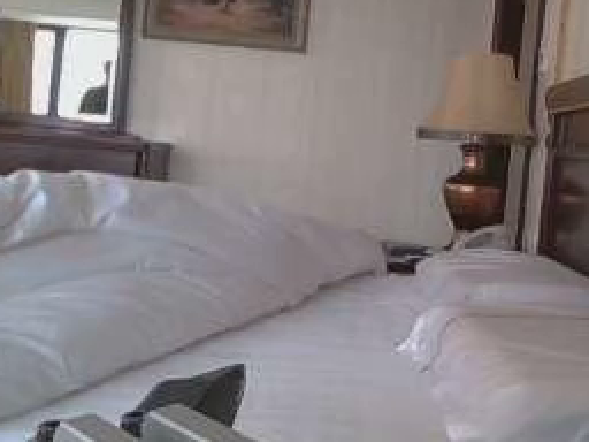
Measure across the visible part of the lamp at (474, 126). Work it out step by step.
Physical size ~ 56.4 cm
Edges: (453, 61), (503, 212)
Apparent size = sqrt((503 - 453)**2 + (212 - 61)**2) = 159 px
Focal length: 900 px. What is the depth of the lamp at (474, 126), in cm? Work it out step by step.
Distance = focal length * physical size / apparent size = 900 * 56.4 / 159 = 319.2 cm
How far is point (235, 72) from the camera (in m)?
4.38
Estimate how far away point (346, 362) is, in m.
1.52
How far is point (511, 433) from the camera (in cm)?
102.4
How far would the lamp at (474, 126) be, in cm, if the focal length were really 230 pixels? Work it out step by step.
Distance = focal length * physical size / apparent size = 230 * 56.4 / 159 = 81.6 cm
